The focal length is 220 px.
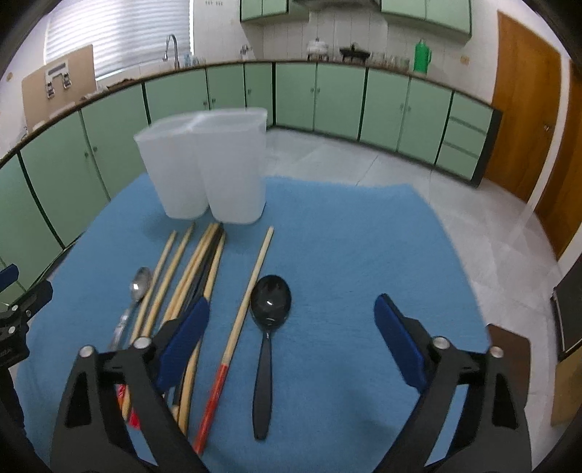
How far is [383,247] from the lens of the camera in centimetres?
24.8

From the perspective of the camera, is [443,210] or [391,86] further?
[391,86]

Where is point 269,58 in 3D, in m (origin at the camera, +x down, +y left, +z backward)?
(-2.258, 0.290, -2.124)

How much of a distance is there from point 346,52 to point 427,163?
1.271m

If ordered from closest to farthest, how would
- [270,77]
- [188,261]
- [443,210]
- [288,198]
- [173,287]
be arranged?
[173,287]
[188,261]
[288,198]
[443,210]
[270,77]

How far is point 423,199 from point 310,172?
1.183 m

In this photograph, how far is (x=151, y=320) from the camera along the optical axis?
162 mm

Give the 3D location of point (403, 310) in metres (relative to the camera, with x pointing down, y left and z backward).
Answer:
(0.069, -0.106, -0.188)

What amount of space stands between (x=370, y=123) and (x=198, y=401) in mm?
2068

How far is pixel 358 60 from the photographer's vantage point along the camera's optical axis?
1530 millimetres

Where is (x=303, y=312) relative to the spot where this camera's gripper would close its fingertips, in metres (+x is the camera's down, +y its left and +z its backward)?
(0.029, -0.009, -0.061)

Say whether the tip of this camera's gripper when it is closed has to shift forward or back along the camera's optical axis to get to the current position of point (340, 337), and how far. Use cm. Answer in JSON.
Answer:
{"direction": "forward", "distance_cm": 4.3}

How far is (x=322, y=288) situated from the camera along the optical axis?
20.9 centimetres

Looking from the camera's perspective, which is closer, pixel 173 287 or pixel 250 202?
pixel 173 287

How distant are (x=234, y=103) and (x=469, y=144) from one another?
198.8cm

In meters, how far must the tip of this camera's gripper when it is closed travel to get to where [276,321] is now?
0.048

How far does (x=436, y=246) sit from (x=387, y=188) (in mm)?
139

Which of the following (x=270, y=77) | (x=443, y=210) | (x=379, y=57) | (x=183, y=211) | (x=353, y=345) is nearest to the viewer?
(x=353, y=345)

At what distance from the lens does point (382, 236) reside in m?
0.262

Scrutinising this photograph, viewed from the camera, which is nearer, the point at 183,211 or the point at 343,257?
the point at 343,257

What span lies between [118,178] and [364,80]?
6.472 feet

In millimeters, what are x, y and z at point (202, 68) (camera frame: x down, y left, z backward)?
(-1197, 634, -1147)

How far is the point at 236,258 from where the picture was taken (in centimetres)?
23.3

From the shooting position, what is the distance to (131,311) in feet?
0.548

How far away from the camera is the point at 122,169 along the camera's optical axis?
40.66 inches

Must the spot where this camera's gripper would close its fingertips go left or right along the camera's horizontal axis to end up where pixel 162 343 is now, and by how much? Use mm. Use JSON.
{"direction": "left", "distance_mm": 50}

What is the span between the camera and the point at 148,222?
10.92 inches
